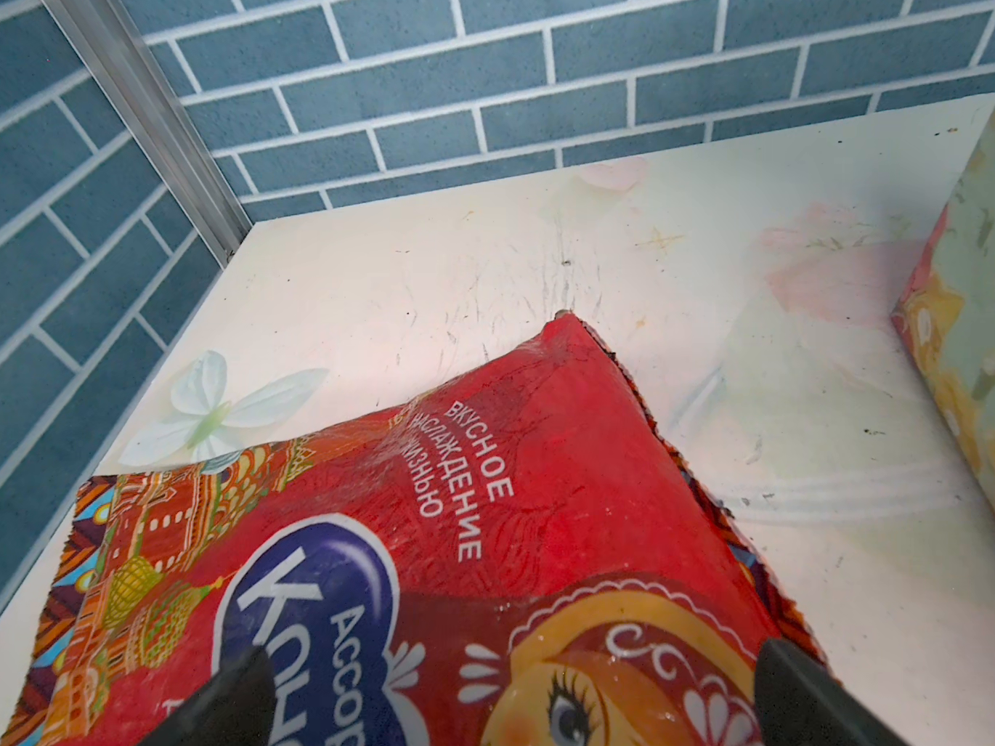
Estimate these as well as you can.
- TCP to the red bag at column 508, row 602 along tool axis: 1.5 cm
